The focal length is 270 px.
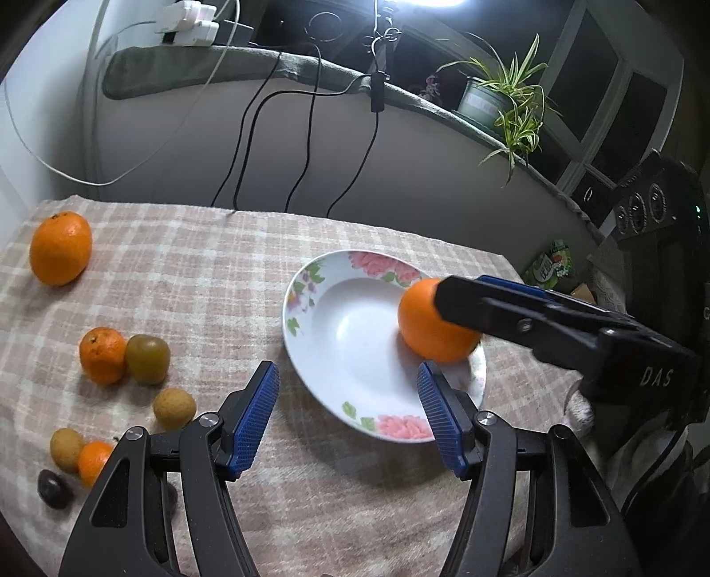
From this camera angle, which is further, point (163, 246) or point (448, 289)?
point (163, 246)

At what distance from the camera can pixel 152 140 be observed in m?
0.292

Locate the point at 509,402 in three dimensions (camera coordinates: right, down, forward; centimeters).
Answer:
(16.3, 11.0, 22.8)

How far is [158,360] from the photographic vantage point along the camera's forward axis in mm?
134

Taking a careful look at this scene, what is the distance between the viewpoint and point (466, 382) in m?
0.200

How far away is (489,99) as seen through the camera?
40.4 cm

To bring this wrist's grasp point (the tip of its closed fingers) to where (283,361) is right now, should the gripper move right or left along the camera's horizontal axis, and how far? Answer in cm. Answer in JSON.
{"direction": "left", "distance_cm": 4.8}

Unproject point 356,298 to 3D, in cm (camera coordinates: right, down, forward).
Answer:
(0.6, 0.3, 24.5)

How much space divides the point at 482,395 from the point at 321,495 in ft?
0.454

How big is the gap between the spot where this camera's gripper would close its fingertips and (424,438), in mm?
73

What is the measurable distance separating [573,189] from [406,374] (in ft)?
6.915

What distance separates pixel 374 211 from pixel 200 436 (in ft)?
1.605

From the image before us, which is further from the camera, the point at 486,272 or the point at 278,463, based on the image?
the point at 486,272

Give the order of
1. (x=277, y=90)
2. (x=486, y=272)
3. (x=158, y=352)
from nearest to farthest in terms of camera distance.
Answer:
(x=158, y=352) → (x=277, y=90) → (x=486, y=272)

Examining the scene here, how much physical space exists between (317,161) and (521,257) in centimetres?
66.2

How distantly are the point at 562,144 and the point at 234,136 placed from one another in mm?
1902

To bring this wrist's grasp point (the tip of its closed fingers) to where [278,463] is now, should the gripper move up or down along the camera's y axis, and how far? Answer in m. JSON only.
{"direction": "down", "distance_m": 0.066}

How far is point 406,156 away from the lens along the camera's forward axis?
0.428 meters

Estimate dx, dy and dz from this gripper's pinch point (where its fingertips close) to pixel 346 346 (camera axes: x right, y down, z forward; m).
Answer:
(-0.002, 0.006, 0.082)

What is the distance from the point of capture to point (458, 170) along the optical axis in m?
0.465

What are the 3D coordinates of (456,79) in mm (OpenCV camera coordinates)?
(458, -925, 835)

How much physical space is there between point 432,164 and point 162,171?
0.474 m

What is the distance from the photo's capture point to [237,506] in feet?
0.357

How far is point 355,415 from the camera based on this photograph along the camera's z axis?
5.95 inches

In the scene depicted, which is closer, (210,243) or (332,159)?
(210,243)

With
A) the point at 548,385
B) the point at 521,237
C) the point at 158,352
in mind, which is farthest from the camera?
the point at 521,237

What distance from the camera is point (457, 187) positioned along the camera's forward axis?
49.3 cm
